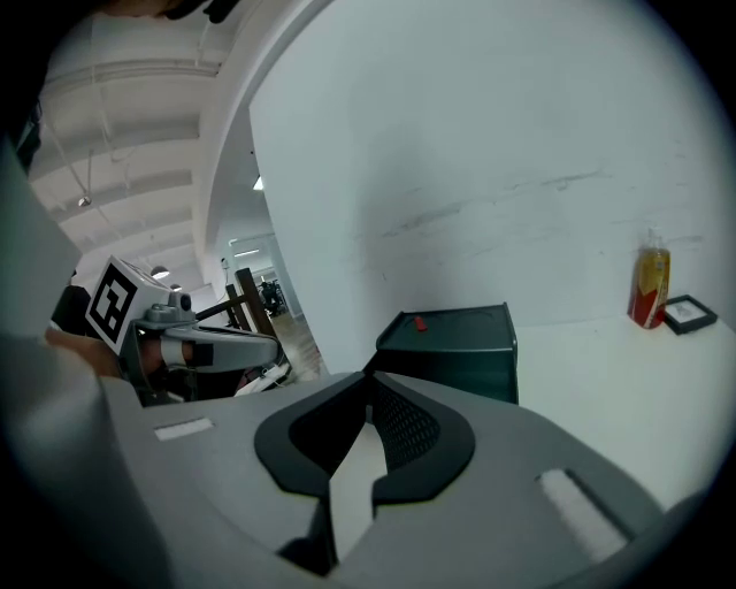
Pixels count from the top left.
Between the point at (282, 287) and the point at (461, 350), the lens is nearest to the point at (461, 350).
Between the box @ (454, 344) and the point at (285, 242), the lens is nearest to the box @ (454, 344).
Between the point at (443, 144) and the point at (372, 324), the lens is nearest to the point at (443, 144).
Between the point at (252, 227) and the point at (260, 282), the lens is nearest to the point at (252, 227).
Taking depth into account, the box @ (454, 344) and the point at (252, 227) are 459.2 centimeters apart.
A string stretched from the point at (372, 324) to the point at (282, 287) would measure 408.8 centimeters.
